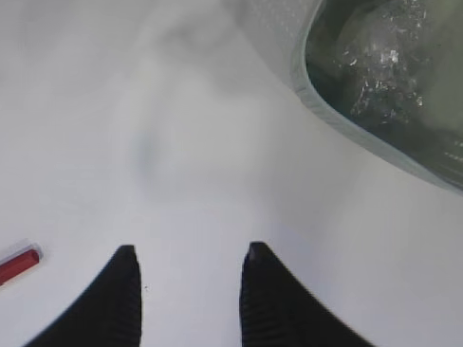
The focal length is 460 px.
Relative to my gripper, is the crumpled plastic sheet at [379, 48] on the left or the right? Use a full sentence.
The lateral correction needed for the crumpled plastic sheet at [379, 48] is to the right.
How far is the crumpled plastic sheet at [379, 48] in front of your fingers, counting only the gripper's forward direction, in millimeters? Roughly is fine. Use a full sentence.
Only counting the approach direction, the crumpled plastic sheet at [379, 48] is forward of the fingertip plane by 196 millimeters.
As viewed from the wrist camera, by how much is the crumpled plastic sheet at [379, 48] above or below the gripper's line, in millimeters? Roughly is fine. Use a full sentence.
In the eye-in-hand camera, the up/down gap between the gripper's aim and the crumpled plastic sheet at [379, 48] is 14 millimeters up.
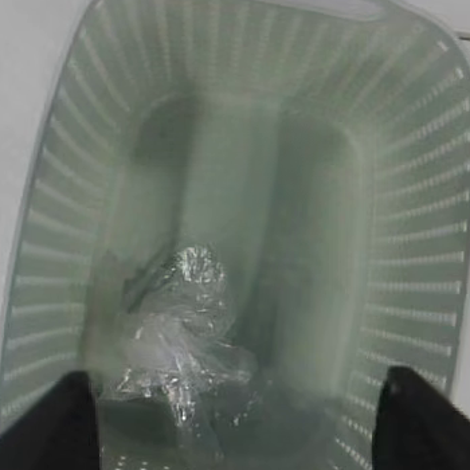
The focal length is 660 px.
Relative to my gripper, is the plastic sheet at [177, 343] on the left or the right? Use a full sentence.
The lateral correction needed for the plastic sheet at [177, 343] is to the left.
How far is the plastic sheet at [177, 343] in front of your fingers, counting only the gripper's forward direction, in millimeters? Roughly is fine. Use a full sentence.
Only counting the approach direction, the plastic sheet at [177, 343] is forward of the fingertip plane by 135 millimeters.
